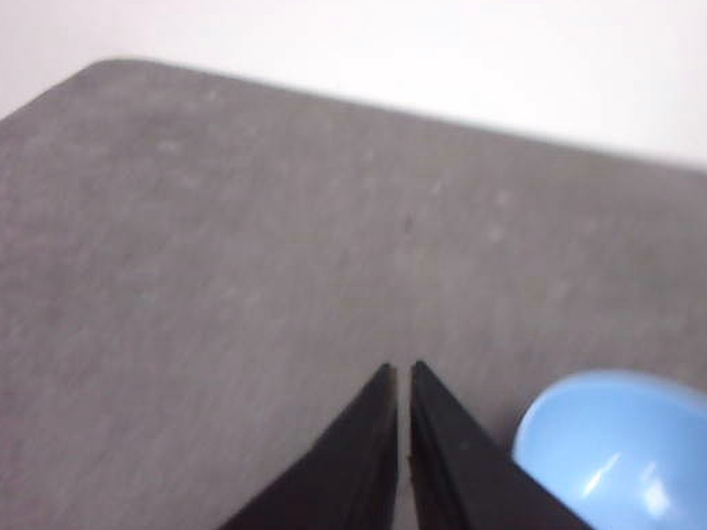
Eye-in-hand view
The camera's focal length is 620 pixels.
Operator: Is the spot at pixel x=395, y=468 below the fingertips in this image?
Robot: Yes.
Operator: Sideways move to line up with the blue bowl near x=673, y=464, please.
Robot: Looks like 5.2 inches to the right.
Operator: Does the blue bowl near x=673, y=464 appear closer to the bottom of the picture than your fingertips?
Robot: Yes.
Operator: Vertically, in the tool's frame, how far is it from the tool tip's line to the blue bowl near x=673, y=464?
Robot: Shift 5.6 inches down to line up.
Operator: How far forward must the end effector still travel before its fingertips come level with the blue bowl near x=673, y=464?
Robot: Still 5.6 inches.
